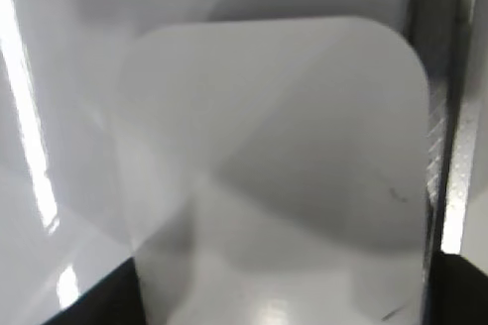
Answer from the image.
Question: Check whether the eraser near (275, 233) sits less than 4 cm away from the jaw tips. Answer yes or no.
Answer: Yes.

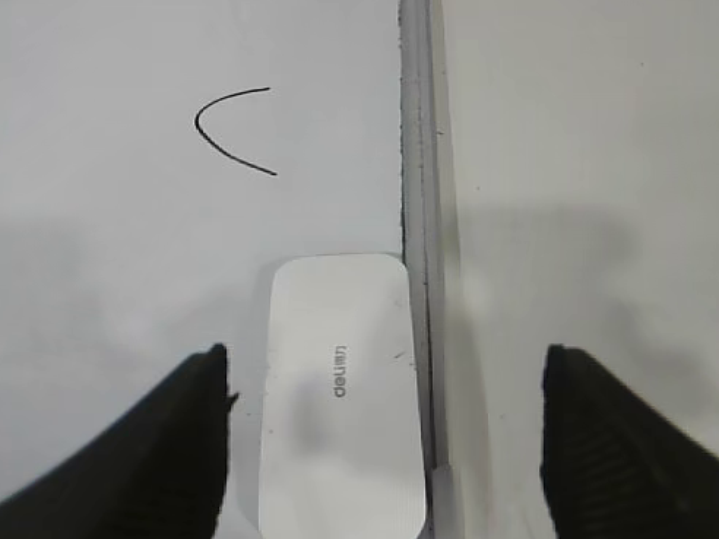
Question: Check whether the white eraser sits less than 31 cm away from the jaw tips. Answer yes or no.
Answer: Yes.

